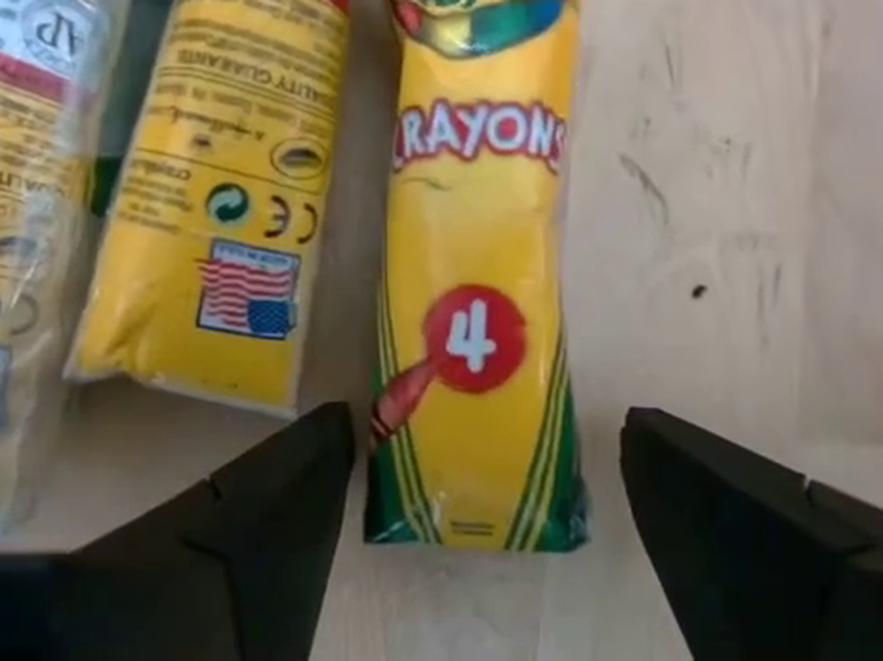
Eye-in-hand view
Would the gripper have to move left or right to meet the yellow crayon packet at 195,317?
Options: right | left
left
